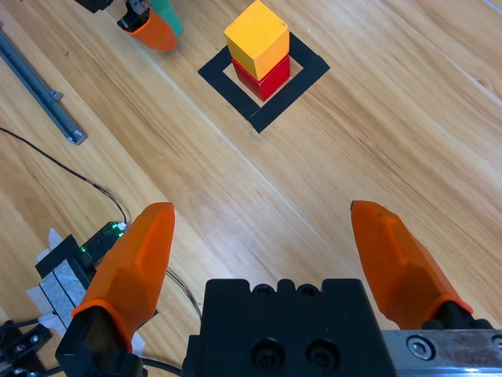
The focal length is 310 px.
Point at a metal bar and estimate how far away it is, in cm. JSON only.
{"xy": [48, 98], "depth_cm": 34.9}
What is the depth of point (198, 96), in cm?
33.9
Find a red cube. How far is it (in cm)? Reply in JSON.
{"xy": [263, 88], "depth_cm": 30.6}
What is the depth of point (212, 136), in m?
0.332
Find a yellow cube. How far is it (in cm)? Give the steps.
Pixel: (256, 35)
Edges: (237, 18), (279, 60)
Apparent span = sqrt((279 - 237)^2 + (60 - 18)^2) = 59 px
Real span: about 5.0 cm
Depth = focal length * real span / apparent span = 310 * 5.0 / 59 = 26.3 cm
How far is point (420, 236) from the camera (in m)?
0.292
